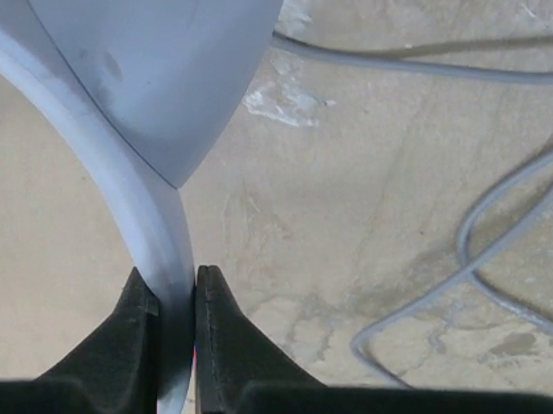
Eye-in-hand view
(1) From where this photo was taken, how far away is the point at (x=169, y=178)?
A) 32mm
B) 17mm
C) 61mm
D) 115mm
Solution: D)
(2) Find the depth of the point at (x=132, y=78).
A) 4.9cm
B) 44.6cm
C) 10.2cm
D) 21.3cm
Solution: C)
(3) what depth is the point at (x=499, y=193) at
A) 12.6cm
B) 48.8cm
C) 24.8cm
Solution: C)
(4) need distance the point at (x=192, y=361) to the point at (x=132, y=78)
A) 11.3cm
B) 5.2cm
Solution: B)
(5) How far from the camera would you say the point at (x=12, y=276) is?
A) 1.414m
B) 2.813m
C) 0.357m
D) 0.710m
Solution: C)
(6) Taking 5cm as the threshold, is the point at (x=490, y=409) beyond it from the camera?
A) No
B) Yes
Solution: A)
